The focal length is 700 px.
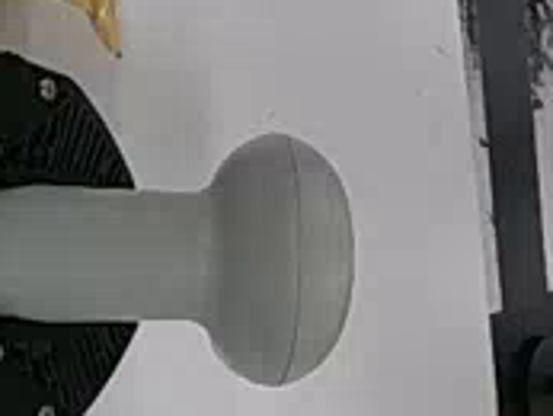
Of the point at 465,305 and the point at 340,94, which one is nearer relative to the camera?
the point at 340,94

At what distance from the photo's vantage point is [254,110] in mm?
385

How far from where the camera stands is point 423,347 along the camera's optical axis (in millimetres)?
477

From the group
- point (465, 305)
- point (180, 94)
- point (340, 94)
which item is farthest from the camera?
point (465, 305)

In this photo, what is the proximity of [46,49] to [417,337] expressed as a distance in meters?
0.300

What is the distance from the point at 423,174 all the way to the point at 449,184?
0.035 metres

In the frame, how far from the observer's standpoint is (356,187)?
43.9 cm

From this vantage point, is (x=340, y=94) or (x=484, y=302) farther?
(x=484, y=302)

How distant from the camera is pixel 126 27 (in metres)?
0.334

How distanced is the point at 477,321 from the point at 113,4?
37.2cm

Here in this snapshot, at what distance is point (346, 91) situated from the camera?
43.9 centimetres

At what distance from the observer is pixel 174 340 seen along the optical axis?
339mm

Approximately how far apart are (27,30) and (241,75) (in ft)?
0.378

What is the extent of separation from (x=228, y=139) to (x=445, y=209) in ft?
0.676

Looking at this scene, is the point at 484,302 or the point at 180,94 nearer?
the point at 180,94

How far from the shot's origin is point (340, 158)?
43.1 centimetres

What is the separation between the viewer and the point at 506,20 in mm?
2171

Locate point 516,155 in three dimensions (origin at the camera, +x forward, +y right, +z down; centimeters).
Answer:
(216.8, 76.7, -16.9)

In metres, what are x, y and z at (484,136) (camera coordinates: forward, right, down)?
(2.032, 0.620, -0.214)

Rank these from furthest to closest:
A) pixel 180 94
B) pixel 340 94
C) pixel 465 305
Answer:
1. pixel 465 305
2. pixel 340 94
3. pixel 180 94

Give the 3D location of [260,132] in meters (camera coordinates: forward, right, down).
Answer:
(0.386, -0.008, -0.041)

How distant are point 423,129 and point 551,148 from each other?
2045 millimetres

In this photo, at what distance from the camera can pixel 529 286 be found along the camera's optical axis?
217.8 cm
